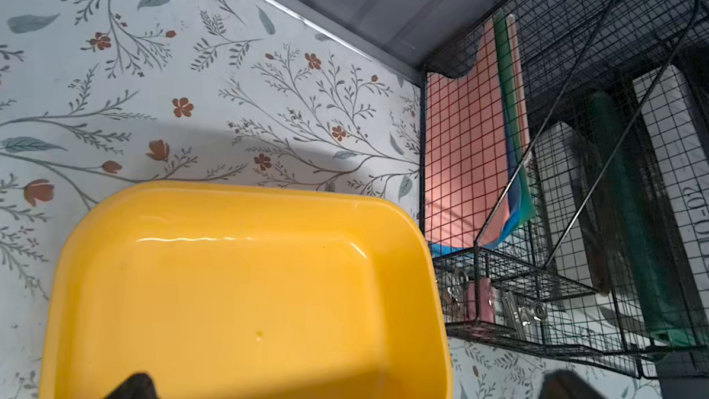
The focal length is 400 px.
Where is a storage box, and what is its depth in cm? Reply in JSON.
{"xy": [246, 304], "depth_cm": 28.1}
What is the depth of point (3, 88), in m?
0.251
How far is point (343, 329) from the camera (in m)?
0.318
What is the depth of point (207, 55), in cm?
34.2
